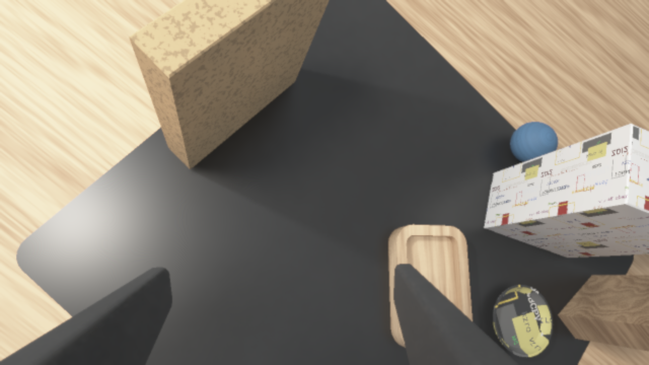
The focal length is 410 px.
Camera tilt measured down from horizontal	71 deg
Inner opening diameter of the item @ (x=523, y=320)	5.1 cm
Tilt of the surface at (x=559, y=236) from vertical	0 deg
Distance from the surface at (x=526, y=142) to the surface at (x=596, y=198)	10.3 cm
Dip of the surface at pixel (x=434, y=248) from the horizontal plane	0 deg
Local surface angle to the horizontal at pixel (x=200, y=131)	90 deg
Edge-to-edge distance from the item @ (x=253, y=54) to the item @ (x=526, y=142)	18.9 cm
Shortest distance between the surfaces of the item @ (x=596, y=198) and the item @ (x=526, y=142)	1.3 cm
